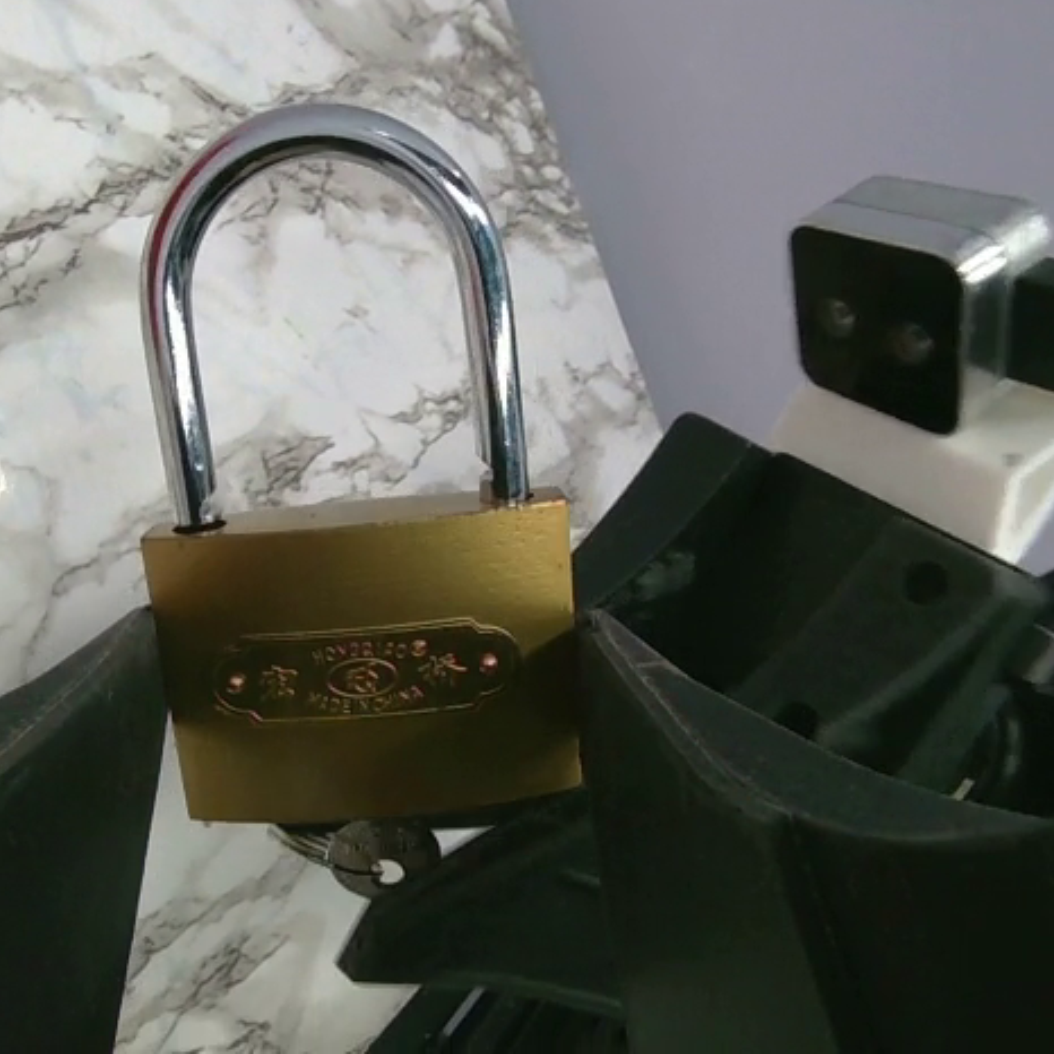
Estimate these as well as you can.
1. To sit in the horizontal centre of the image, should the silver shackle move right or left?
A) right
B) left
A) right
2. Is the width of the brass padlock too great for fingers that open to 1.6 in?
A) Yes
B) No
A) Yes
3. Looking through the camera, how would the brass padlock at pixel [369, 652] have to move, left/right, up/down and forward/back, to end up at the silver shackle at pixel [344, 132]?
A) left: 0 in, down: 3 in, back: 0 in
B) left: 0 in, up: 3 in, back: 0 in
B) left: 0 in, up: 3 in, back: 0 in
